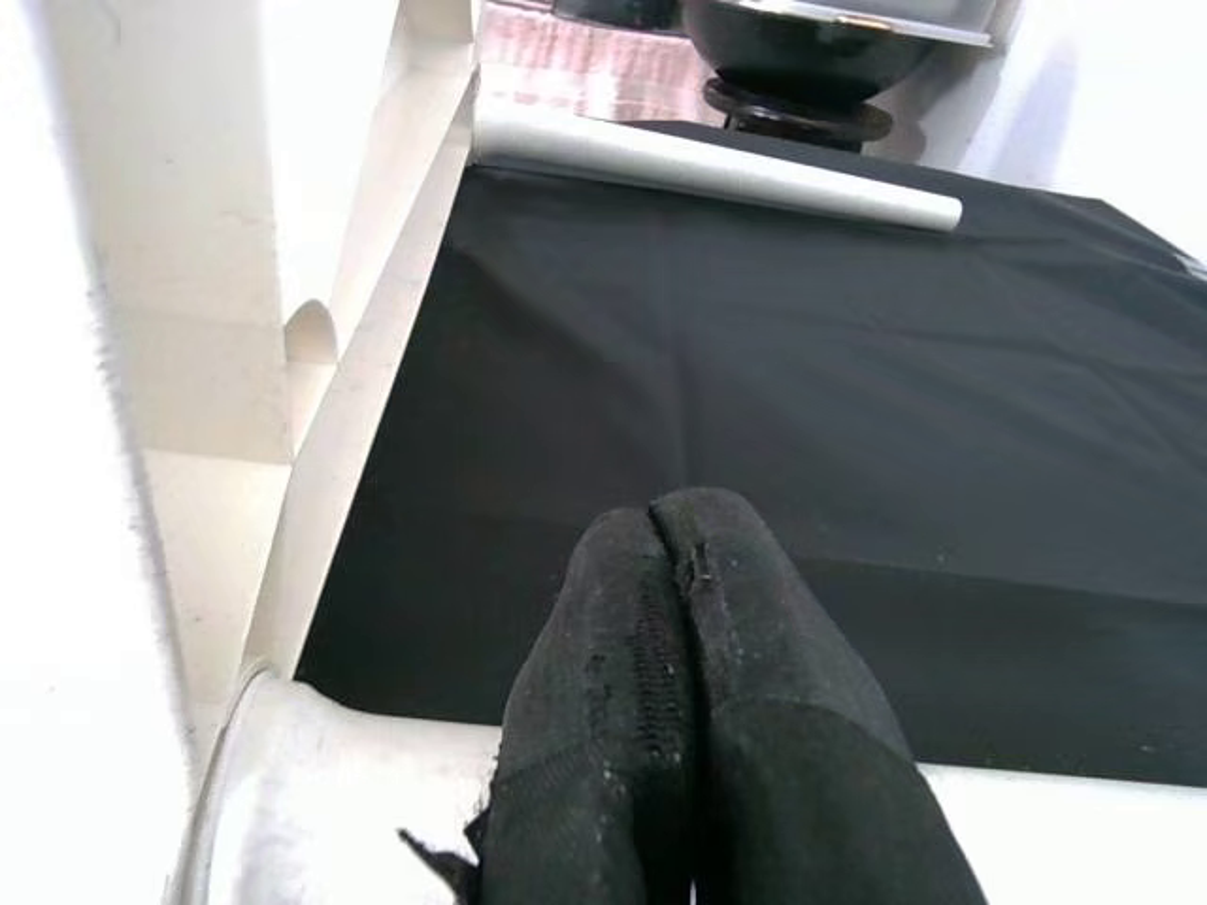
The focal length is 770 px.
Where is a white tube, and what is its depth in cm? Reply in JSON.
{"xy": [547, 140], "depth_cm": 51.9}
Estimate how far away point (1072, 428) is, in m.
0.381
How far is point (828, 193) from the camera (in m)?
0.573
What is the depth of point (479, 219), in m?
0.455
